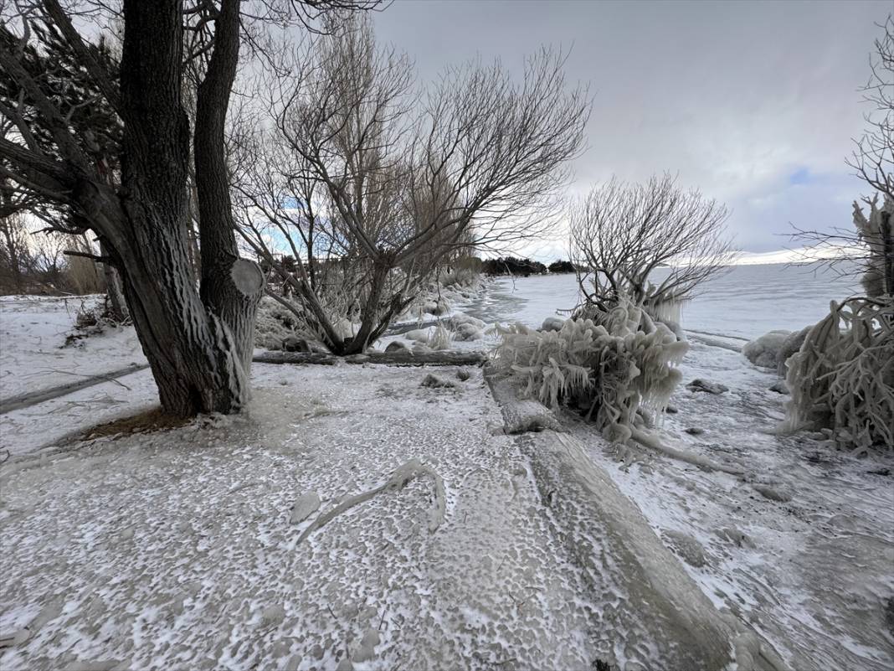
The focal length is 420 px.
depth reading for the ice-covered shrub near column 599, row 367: 4.9 m
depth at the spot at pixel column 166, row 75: 3.9 m
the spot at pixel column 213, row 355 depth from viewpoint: 4.3 m
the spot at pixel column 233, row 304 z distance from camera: 4.5 m
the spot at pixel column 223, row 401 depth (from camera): 4.5 m
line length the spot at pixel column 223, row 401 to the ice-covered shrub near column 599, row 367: 4.2 m
